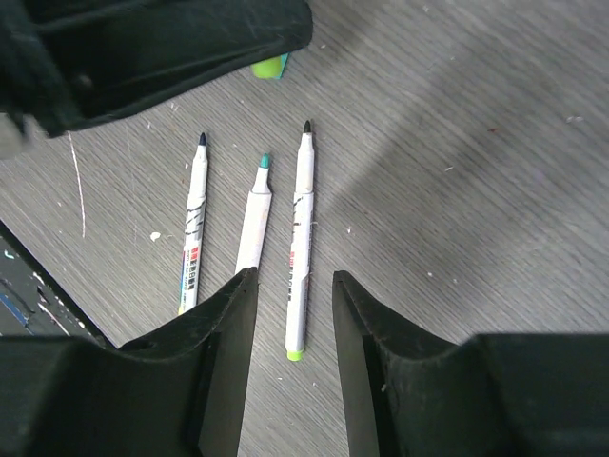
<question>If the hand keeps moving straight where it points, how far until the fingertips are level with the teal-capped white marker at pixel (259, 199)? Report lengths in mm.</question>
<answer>About 58 millimetres, forward only.</answer>
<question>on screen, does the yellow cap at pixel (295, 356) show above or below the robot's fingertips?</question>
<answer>The yellow cap at pixel (295, 356) appears below the robot's fingertips in the photo.</answer>
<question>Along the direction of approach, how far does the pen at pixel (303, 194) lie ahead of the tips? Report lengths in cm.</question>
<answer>Close to 5.4 centimetres.</answer>
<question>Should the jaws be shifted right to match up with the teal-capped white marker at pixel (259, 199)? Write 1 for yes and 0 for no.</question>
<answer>0</answer>
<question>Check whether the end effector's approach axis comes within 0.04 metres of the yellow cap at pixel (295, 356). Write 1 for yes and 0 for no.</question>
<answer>0</answer>
